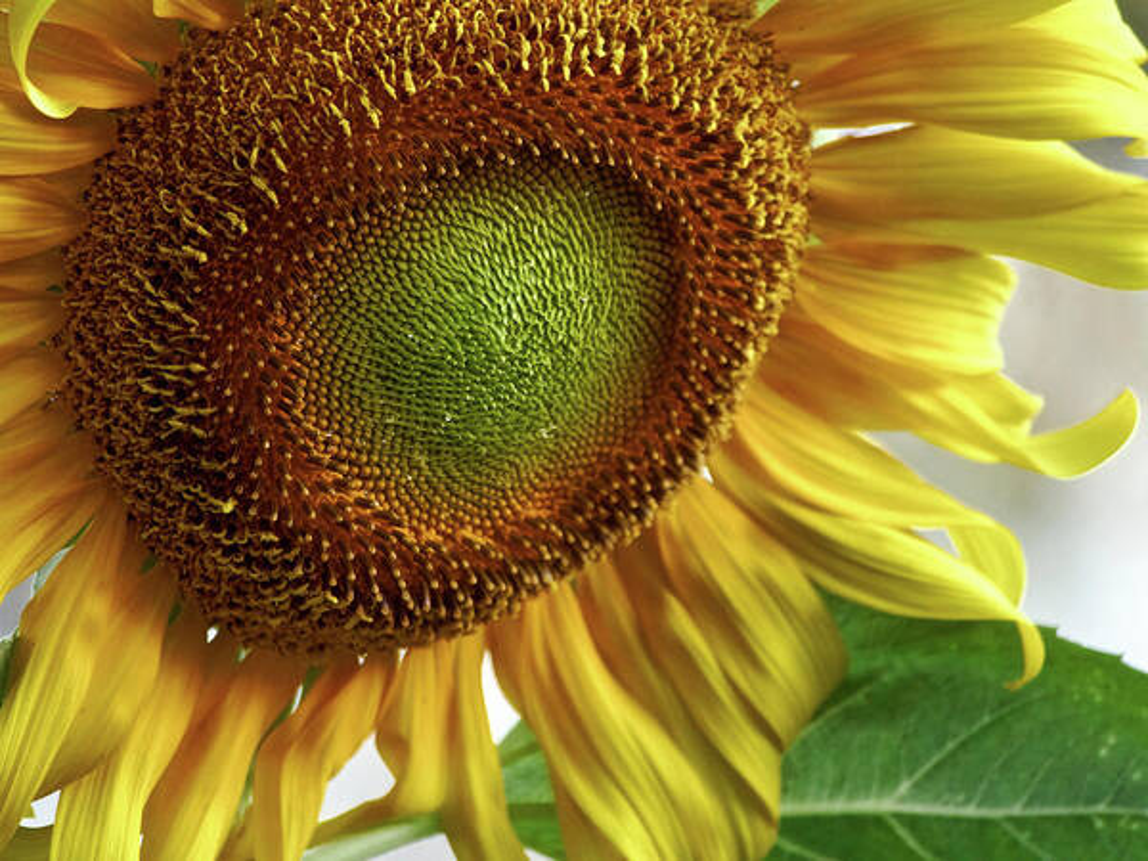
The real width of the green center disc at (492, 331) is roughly 6 cm.
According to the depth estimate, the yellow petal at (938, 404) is 37 cm from the camera.
